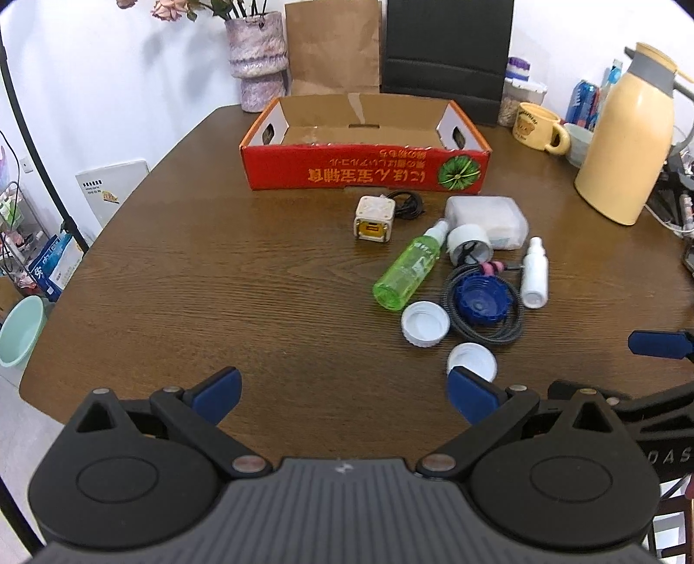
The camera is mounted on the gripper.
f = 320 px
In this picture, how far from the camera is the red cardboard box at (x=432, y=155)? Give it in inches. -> 14.8 inches
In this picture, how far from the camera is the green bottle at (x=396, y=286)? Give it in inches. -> 11.1 inches
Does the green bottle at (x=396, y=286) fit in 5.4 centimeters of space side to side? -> yes
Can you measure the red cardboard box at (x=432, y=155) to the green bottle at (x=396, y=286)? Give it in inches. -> 8.0 inches
